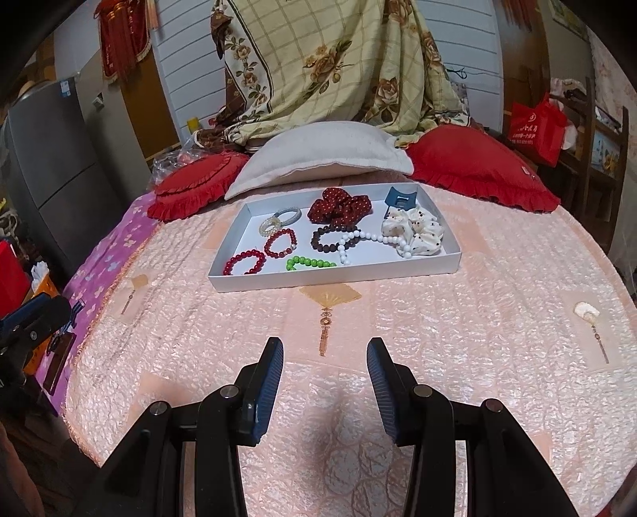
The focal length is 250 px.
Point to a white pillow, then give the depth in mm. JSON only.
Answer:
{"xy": [319, 157], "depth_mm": 462}

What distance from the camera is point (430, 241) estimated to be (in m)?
0.305

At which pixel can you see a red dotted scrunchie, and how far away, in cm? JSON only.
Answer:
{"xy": [339, 209], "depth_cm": 38.2}

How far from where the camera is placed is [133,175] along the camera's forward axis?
4.103 feet

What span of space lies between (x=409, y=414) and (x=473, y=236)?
35.7 centimetres

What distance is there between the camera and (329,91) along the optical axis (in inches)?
29.16

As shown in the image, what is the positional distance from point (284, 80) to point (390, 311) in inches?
41.28

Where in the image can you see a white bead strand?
(370, 238)

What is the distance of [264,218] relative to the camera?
1.504 feet

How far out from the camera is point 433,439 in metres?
0.053

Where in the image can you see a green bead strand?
(311,263)

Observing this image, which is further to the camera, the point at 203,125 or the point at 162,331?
the point at 203,125

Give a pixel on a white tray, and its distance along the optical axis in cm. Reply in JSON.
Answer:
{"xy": [335, 275], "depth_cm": 29.6}

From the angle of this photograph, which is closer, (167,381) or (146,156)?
(167,381)

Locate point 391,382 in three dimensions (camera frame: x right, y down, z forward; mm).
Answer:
(26, 37, 83)

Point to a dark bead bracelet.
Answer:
(331, 239)

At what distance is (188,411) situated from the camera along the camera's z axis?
0.227 ft

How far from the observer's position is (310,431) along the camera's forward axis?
0.621 feet

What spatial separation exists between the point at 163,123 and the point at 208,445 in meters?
1.614

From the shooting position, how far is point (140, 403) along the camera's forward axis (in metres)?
0.218

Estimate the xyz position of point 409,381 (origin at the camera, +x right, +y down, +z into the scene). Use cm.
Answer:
(3.3, 3.7, 8.3)

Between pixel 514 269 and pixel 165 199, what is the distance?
782mm

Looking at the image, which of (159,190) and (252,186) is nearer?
(252,186)
